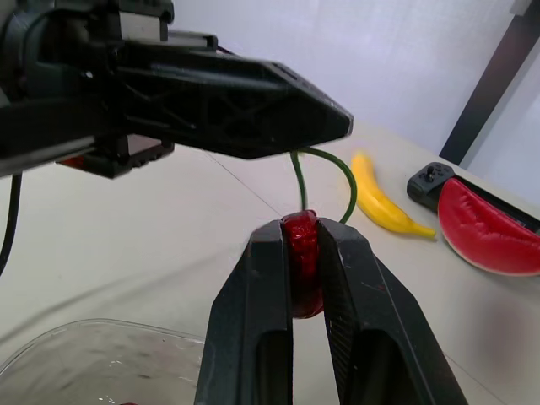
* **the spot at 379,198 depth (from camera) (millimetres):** 426
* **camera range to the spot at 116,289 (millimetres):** 274
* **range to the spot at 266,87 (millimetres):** 89
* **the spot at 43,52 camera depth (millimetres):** 90
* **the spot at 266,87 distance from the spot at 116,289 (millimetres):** 248
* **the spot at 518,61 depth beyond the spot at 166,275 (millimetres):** 327
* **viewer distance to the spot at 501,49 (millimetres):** 627
